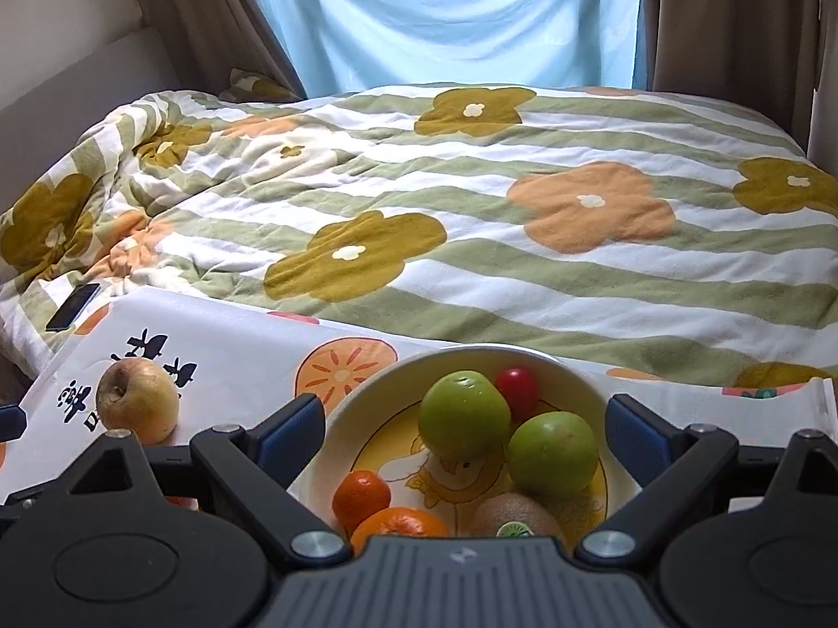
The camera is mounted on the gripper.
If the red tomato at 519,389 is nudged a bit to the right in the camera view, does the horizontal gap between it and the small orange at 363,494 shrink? No.
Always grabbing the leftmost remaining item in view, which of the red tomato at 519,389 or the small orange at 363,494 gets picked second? The red tomato.
